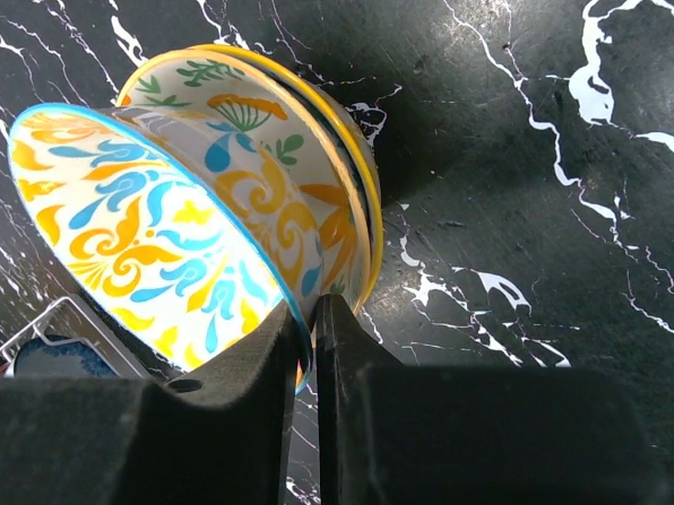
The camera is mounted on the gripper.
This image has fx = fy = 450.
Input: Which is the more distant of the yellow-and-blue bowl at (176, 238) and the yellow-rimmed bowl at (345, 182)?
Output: yellow-and-blue bowl
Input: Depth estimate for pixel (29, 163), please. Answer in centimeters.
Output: 14.0
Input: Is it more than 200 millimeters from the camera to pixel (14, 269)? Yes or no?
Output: yes
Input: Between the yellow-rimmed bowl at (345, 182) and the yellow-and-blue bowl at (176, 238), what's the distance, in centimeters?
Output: 8.4
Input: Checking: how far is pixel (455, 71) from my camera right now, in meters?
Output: 0.167
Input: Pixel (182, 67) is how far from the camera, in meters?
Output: 0.144
